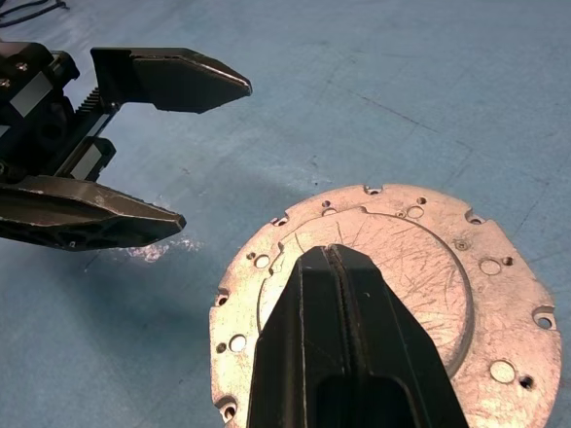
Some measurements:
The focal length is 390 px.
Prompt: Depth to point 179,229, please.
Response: 5 inches

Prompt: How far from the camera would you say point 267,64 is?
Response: 12 inches

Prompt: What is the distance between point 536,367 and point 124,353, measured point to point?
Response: 6 inches

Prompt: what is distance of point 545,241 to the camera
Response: 6 inches

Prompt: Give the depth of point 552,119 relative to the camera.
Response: 7 inches

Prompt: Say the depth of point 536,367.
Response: 4 inches

